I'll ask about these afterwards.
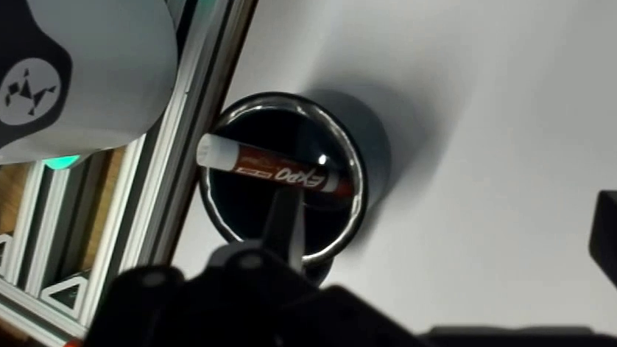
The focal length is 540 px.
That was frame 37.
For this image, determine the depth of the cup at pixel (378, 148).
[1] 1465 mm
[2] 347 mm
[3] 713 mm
[2] 347 mm
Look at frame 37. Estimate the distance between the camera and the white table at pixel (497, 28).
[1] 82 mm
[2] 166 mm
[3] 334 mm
[3] 334 mm
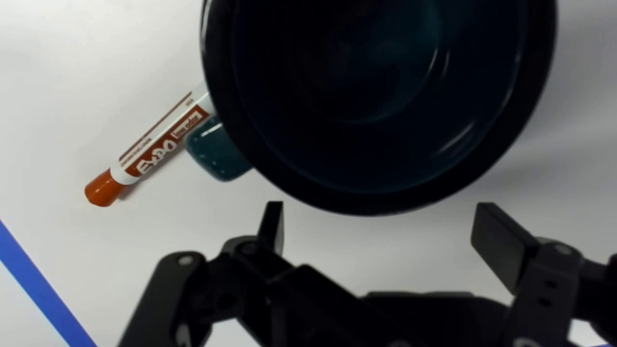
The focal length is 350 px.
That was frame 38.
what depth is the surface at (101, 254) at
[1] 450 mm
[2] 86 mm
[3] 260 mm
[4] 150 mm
[3] 260 mm
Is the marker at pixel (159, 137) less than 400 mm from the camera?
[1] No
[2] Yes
[2] Yes
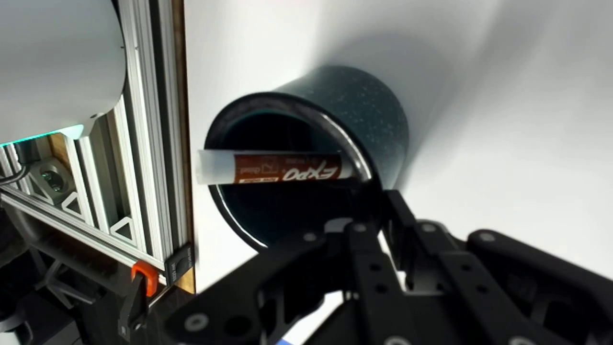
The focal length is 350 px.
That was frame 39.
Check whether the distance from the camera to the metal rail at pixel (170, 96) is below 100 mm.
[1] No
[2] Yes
[1] No
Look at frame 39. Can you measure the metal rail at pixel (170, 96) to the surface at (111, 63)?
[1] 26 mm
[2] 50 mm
[2] 50 mm
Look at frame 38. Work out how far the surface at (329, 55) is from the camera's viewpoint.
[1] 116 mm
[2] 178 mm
[2] 178 mm
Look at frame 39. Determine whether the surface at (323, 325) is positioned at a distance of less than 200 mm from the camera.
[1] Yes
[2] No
[1] Yes
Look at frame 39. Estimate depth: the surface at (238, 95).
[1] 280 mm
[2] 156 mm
[1] 280 mm
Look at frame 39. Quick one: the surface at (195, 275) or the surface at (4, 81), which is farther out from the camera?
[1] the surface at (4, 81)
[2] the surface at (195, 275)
[2] the surface at (195, 275)
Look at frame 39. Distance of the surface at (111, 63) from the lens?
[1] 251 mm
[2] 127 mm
[1] 251 mm
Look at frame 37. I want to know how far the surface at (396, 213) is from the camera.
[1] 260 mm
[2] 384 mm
[2] 384 mm
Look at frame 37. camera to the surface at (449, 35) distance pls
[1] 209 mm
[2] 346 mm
[2] 346 mm
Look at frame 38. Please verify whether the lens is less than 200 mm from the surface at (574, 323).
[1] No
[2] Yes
[1] No
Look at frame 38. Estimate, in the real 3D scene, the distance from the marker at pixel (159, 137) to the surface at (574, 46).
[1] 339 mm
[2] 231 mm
[2] 231 mm
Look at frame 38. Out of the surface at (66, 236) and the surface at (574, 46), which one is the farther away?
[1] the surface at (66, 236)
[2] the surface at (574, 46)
[1] the surface at (66, 236)
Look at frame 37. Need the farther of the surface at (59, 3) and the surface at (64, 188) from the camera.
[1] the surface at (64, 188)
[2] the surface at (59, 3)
[1] the surface at (64, 188)
